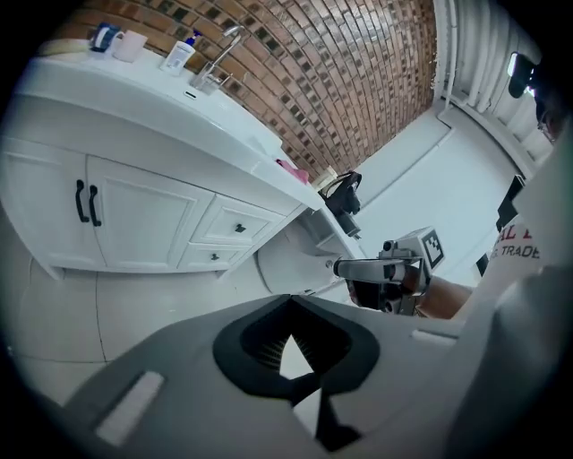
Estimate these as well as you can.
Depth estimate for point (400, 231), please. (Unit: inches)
47.7 inches
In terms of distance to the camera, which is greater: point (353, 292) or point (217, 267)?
point (217, 267)
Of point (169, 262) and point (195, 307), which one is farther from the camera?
point (195, 307)
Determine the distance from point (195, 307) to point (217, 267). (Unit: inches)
9.8 inches
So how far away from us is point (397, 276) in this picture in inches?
6.2 inches
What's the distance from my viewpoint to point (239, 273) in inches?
35.4 inches
